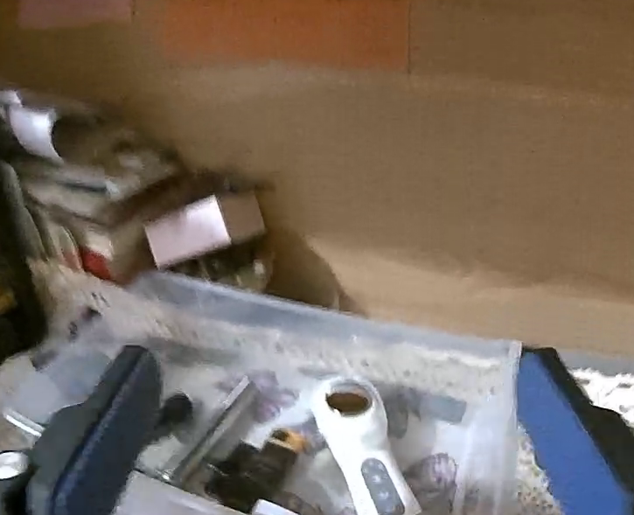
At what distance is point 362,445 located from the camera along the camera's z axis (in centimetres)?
30.2

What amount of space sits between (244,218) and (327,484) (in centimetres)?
21.8

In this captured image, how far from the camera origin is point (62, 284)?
1.372ft

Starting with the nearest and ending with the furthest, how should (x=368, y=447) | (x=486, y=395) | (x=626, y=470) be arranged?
(x=626, y=470) → (x=368, y=447) → (x=486, y=395)

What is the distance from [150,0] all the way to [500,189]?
0.322m

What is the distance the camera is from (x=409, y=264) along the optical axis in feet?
1.451

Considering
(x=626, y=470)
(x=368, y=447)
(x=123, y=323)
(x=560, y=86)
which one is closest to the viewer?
(x=626, y=470)

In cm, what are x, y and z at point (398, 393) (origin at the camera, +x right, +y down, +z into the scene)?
(5.7, 9.8, 37.4)

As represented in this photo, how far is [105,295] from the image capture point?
41.6cm

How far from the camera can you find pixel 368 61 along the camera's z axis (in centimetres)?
37.1

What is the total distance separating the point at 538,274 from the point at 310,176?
0.201m

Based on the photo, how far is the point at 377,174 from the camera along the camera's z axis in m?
0.414

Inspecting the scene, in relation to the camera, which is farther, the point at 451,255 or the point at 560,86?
the point at 451,255

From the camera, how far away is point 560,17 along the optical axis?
1.011ft

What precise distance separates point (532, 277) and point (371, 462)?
0.682 feet

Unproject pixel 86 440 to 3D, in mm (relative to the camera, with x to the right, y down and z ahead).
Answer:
(-39, 31, 82)

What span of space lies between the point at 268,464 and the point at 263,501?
42 mm

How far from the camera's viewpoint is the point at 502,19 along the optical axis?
1.061ft

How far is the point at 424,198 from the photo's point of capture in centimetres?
41.0

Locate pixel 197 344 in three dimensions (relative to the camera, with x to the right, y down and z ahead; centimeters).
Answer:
(-9.2, 6.8, 40.7)

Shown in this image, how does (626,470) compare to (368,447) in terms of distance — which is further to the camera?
(368,447)

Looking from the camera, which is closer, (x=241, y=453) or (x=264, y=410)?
(x=241, y=453)

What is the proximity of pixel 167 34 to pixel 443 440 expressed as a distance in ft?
1.241
